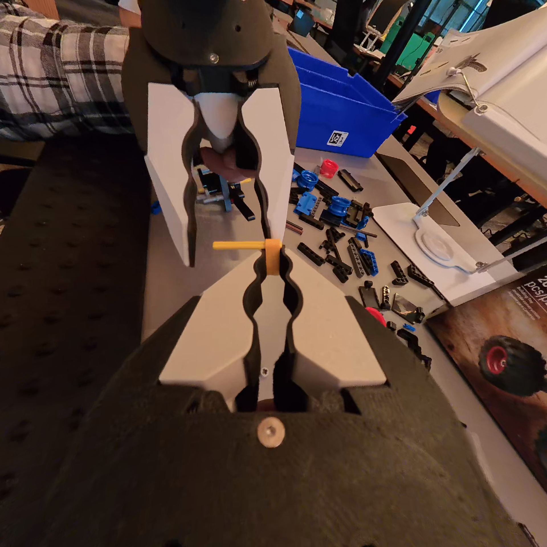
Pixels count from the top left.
what depth is the spot at pixel x=256, y=283 at
Give it in inches. roughly 4.0 inches
Looking at this photo, what's the depth of the spot at pixel x=499, y=389 in inches? roughly 9.2 inches
Work out how far the spot at pixel x=100, y=315 is from the spot at pixel x=446, y=367. Give it in inches. roughly 13.7 inches
Check: the spot at pixel x=183, y=322 nearer than 2 inches to camera? True or false? false
I want the depth gap: how far behind the spot at pixel x=100, y=315 is the spot at pixel x=513, y=11 in inches? roughly 43.5 inches
Has the spot at pixel x=446, y=367 got more than 7 inches of space between it and the camera? True or false? true
How long would a straight line from the spot at pixel x=256, y=283 to the spot at pixel x=499, y=389 be in inches? roughly 11.6 inches
